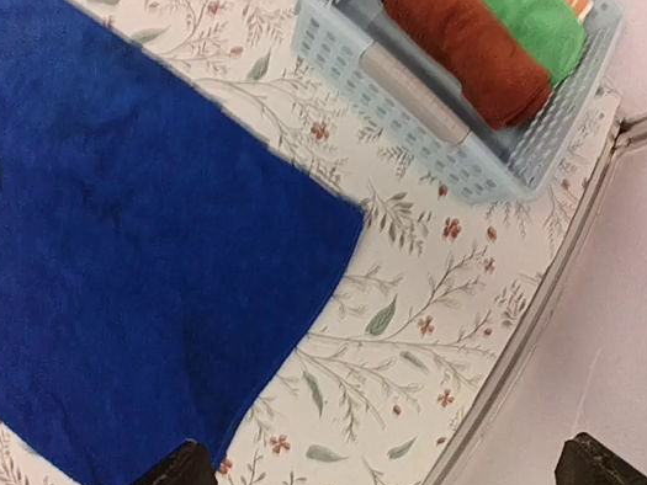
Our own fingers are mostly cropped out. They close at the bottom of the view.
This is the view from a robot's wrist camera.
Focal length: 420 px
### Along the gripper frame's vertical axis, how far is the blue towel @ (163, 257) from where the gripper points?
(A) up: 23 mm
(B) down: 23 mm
(B) down: 23 mm

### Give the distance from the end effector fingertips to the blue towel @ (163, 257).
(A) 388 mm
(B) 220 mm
(B) 220 mm

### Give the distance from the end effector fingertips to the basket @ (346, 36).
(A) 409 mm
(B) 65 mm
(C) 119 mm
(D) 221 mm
(D) 221 mm

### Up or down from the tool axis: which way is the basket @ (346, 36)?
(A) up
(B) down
(A) up

